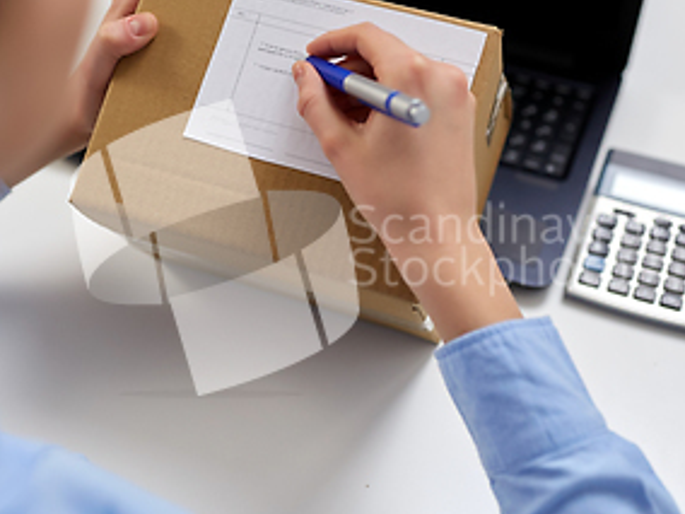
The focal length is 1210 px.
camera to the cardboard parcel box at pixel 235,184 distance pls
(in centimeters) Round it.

77 centimeters

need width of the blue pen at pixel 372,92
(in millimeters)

14 millimeters

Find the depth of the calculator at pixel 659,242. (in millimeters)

888 millimeters

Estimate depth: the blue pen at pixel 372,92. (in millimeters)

727 millimeters

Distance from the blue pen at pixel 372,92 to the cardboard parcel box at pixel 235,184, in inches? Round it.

4 inches

